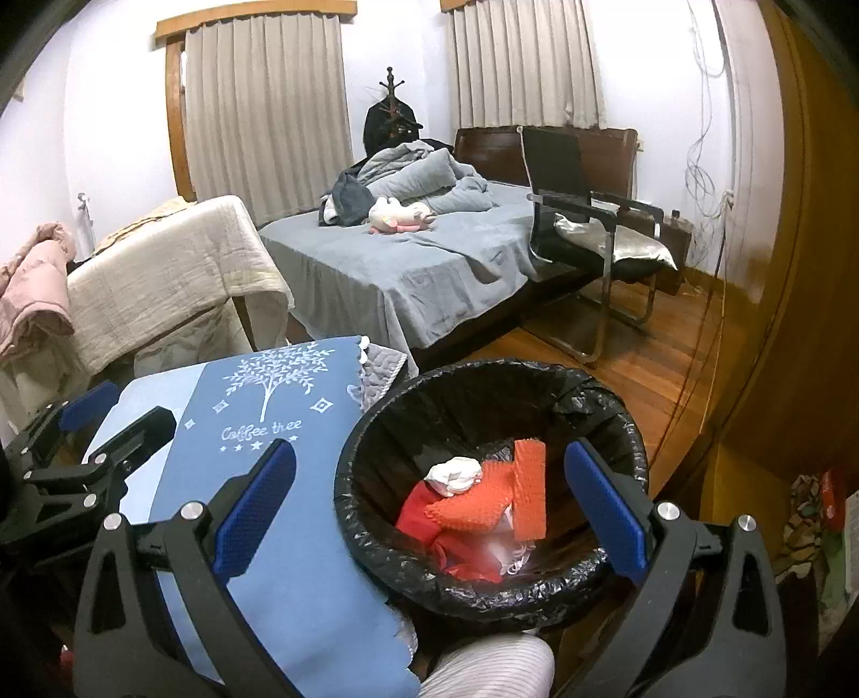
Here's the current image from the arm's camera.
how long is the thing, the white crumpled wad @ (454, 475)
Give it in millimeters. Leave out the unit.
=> 71
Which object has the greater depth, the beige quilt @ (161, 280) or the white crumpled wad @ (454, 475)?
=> beige quilt
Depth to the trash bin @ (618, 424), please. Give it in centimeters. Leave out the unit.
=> 33
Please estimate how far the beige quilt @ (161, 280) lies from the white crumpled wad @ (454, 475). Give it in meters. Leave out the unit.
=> 0.83
